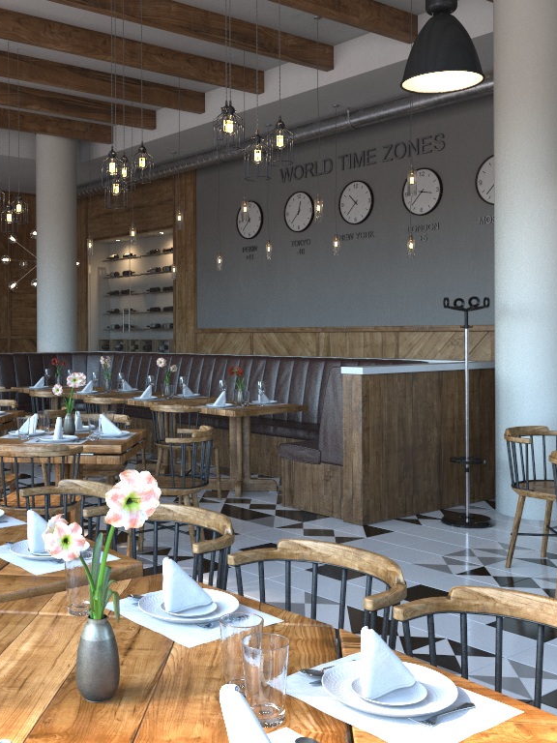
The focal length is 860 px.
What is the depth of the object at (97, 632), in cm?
149.7
